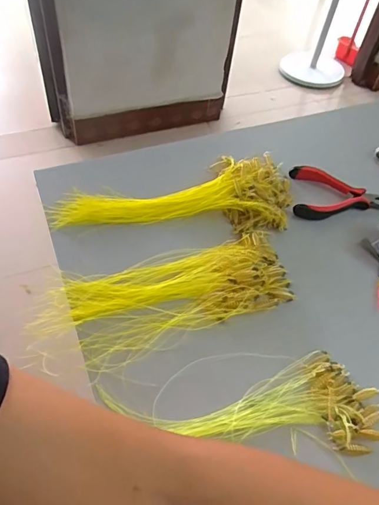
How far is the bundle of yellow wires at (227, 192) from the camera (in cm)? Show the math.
Endpoints: (48, 208), (289, 206)
Real span ~ 25.9 cm
Span in pixels = sqrt((289 - 48)**2 + (208 - 206)**2) = 241 px
Focal length ~ 410 px
Distance = focal length * real span / span in pixels = 410 * 25.9 / 241 = 44.1 cm
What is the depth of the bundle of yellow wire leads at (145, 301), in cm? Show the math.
Endpoints: (31, 345), (289, 279)
Real span ~ 23.4 cm
Span in pixels = sqrt((289 - 31)**2 + (345 - 279)**2) = 266 px
Distance = focal length * real span / span in pixels = 410 * 23.4 / 266 = 36.1 cm
